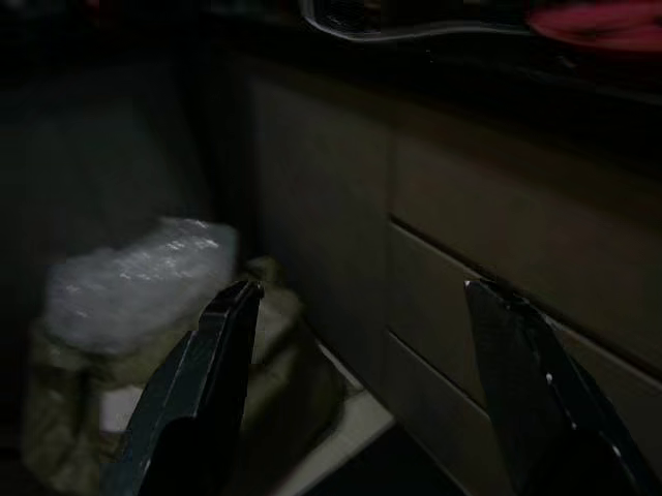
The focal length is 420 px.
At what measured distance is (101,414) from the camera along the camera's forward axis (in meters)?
0.663

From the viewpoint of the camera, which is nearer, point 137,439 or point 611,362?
point 137,439

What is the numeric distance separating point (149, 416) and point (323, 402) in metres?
0.847

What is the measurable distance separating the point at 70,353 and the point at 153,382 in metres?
0.791

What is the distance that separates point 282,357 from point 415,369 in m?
0.237

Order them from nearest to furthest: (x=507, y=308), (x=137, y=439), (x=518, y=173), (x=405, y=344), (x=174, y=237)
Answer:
(x=137, y=439)
(x=507, y=308)
(x=518, y=173)
(x=405, y=344)
(x=174, y=237)

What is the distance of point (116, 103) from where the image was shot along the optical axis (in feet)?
2.654

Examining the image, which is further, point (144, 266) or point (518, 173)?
point (144, 266)

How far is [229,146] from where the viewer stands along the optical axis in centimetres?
91.4

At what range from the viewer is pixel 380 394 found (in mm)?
898

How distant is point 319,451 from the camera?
2.824ft

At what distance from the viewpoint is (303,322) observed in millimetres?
819

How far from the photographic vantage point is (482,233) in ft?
1.586

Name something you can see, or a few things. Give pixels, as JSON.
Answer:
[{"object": "drawer fronts", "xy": [440, 295]}]

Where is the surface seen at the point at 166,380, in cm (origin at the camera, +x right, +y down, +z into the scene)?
(-2.9, 2.3, 7.1)

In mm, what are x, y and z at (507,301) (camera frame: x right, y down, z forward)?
(37, 12, 90)

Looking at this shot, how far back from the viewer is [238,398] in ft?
0.294

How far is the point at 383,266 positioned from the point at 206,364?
60.6 centimetres
